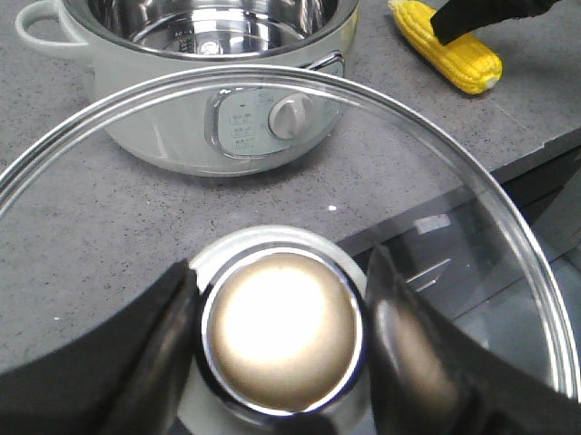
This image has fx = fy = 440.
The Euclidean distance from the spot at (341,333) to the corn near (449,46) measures 47.8cm.
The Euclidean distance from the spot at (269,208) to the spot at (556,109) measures 35.3cm.
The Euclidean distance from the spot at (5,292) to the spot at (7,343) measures 4.1cm.
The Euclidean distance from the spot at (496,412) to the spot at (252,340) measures 5.6cm.
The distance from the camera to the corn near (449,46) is 50.5cm.
